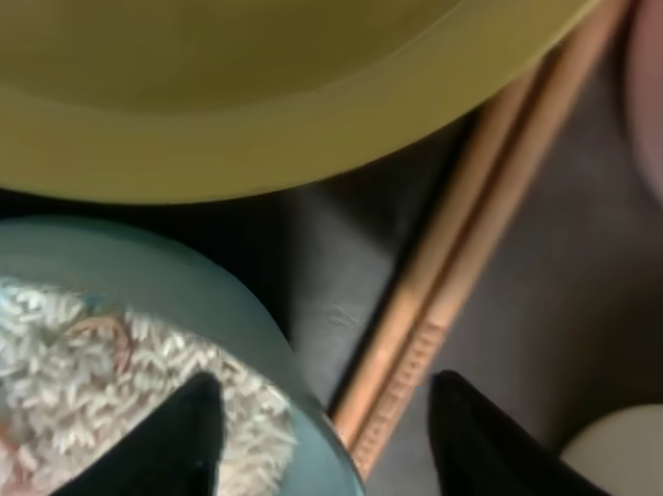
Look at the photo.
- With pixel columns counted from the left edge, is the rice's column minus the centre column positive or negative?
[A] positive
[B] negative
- B
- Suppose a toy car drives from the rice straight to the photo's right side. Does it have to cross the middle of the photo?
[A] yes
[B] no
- A
